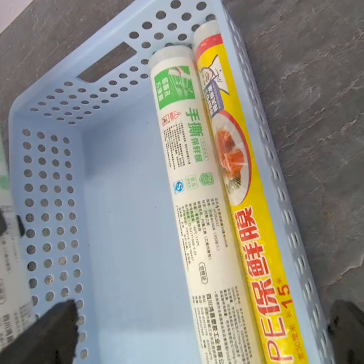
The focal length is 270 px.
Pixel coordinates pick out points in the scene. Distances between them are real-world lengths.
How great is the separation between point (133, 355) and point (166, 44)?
28.2cm

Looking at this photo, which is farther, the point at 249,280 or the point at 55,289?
the point at 55,289

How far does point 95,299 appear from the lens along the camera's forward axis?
321 mm

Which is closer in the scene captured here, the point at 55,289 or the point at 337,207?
the point at 337,207

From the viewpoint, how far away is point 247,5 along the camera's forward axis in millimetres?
250

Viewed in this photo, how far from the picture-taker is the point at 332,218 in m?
0.197

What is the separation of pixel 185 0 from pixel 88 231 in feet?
0.826

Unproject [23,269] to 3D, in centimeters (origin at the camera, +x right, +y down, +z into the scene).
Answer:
(-9.9, 5.1, 18.4)

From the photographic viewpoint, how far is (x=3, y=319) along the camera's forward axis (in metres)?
0.168

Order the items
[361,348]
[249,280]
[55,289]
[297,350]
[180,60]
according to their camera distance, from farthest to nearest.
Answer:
[55,289] → [180,60] → [249,280] → [297,350] → [361,348]

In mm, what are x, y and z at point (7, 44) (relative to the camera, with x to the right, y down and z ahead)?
(-320, -239, 518)

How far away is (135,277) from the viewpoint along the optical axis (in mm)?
293

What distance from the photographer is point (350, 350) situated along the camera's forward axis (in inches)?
3.30

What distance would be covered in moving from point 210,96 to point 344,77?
103mm

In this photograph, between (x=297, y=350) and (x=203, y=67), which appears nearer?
(x=297, y=350)

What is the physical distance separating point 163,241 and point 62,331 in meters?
0.183

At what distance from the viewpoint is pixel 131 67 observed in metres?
0.273

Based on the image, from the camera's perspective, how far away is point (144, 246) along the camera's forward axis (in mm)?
290

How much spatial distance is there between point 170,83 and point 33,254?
204mm

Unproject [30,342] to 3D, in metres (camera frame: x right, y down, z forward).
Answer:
(-0.041, 0.041, 0.081)

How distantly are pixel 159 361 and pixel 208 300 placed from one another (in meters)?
0.115

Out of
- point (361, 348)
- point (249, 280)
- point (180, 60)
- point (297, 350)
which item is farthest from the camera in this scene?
point (180, 60)

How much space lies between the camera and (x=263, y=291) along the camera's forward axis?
181mm
